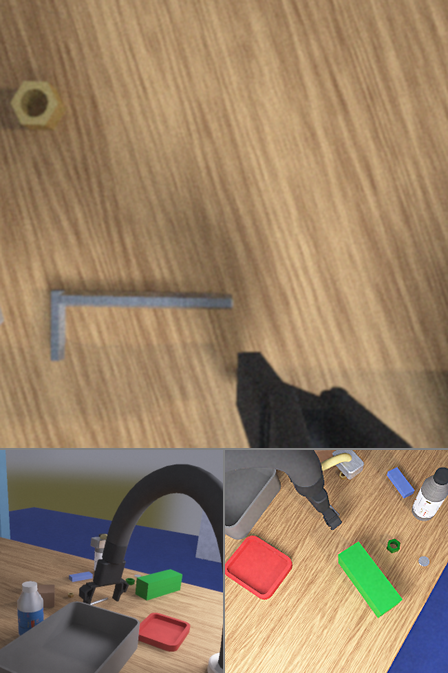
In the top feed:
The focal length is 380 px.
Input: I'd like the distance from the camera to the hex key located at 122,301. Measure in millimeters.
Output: Approx. 138 millimeters
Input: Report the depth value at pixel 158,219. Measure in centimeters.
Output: Approx. 14.4 centimeters
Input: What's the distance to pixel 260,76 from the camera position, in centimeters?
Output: Approx. 14.7 centimeters
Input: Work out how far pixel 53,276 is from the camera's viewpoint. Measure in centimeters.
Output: Approx. 14.2 centimeters
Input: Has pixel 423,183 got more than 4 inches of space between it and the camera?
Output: Yep
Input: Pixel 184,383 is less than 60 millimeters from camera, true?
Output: Nope
